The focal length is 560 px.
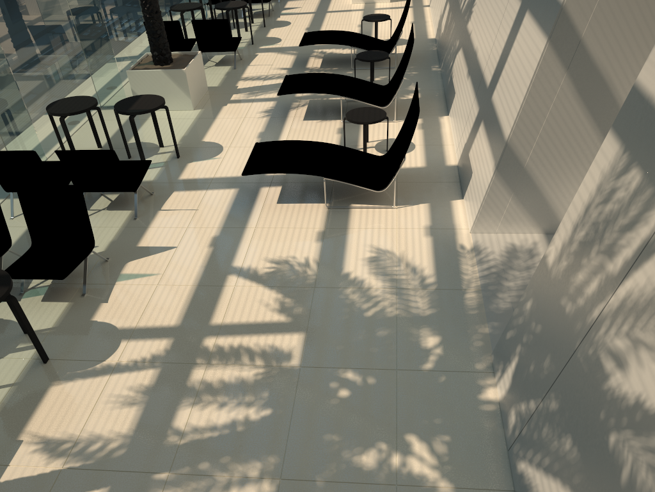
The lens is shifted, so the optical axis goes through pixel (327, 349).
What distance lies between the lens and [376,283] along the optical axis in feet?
18.4

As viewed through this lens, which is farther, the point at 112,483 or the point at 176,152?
the point at 176,152

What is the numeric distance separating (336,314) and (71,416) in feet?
8.03

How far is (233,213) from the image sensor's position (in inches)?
268

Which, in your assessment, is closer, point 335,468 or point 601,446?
point 601,446

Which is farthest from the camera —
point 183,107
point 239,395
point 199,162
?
point 183,107

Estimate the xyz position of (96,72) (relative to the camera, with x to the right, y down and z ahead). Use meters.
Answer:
(-3.87, -4.65, 9.34)

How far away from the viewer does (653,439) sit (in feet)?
8.15

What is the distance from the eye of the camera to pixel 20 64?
7587mm

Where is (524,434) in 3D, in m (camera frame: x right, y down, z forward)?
(1.35, 0.58, 3.82)

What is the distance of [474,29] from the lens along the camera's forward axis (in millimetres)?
7995

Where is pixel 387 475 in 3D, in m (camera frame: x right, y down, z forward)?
(0.42, 0.89, 3.95)

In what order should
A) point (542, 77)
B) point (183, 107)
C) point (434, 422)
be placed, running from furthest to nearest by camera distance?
point (183, 107)
point (542, 77)
point (434, 422)

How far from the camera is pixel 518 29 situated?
19.0 ft

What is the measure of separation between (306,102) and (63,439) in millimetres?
7270

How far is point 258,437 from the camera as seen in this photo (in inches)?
168

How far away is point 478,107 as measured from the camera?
690 centimetres

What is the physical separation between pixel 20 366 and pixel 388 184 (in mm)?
4291

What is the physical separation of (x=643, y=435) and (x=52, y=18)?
377 inches

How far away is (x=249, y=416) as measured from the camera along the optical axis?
4.41 m

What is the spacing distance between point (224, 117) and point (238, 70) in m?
2.46

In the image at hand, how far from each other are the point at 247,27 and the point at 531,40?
9.67m

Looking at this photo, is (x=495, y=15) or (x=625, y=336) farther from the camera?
(x=495, y=15)
